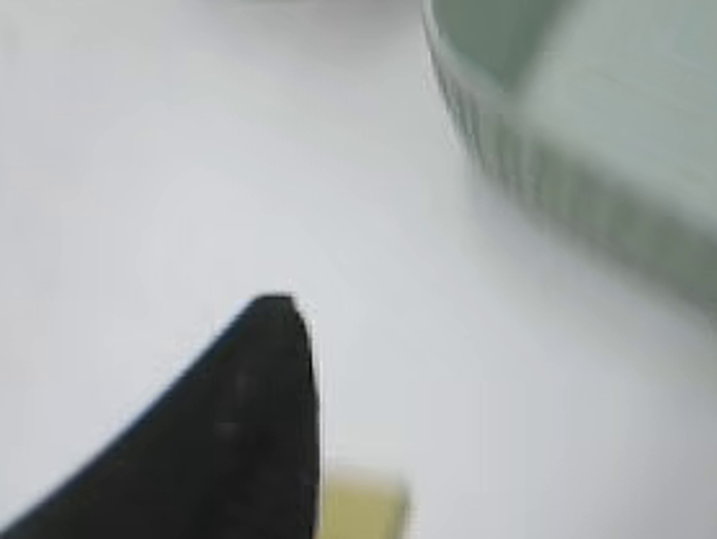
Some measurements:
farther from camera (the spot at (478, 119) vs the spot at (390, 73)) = the spot at (390, 73)
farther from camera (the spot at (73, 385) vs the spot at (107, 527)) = the spot at (73, 385)
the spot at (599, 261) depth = 33.4 centimeters
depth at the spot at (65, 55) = 35.7 centimeters
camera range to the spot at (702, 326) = 32.9 centimeters
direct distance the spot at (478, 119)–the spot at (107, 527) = 19.8 centimeters
